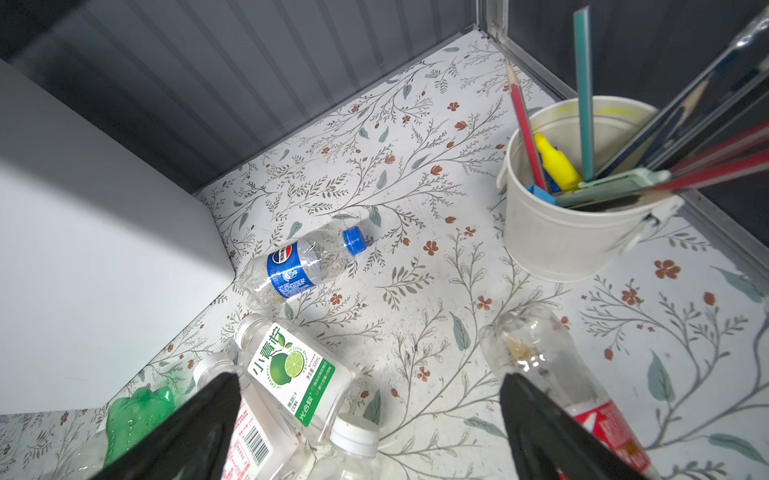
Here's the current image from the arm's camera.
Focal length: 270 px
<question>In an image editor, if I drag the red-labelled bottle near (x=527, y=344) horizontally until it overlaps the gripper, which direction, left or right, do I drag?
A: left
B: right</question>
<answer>A</answer>
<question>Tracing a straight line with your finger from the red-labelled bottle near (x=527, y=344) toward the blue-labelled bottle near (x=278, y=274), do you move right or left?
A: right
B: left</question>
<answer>B</answer>
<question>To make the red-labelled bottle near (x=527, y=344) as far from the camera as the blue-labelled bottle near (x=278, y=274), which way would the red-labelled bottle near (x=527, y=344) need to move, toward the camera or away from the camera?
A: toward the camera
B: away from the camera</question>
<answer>B</answer>
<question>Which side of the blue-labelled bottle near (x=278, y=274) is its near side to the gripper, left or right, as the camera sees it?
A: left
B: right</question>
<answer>B</answer>
